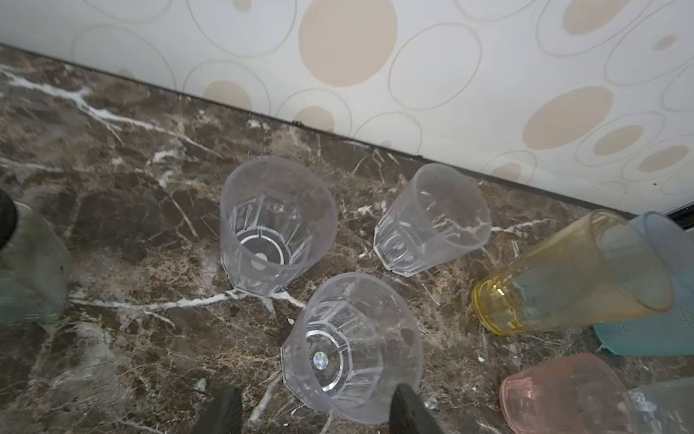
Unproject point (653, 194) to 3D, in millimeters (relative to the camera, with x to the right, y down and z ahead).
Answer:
(566, -38, 651)

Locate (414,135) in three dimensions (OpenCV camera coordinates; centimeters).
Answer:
(9.3, -10.8, 46.6)

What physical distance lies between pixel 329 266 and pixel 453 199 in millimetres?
140

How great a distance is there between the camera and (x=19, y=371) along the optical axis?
0.179 meters

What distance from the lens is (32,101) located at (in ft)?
0.849

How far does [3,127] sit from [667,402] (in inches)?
26.97

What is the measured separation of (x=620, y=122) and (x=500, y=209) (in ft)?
0.651

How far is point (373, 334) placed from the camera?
242mm

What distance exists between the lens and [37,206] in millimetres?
224

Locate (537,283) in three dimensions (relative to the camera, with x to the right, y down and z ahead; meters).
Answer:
(0.171, 0.057, 0.305)

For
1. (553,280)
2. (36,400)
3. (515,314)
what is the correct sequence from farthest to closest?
(515,314) → (553,280) → (36,400)

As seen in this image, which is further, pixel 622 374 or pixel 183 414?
pixel 622 374

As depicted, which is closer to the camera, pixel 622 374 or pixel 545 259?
pixel 545 259

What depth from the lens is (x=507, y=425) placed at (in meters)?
0.318

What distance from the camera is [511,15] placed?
0.346 metres

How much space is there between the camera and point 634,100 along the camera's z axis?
18.07 inches

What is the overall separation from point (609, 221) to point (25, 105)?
0.525m

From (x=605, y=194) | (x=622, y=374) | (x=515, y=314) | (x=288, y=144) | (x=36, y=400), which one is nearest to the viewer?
(x=36, y=400)

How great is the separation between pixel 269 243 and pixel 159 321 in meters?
0.109

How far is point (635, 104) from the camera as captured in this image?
465mm

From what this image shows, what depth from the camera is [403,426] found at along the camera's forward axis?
0.082 meters

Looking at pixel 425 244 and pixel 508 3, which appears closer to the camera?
pixel 425 244

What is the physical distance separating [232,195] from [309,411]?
0.556 feet
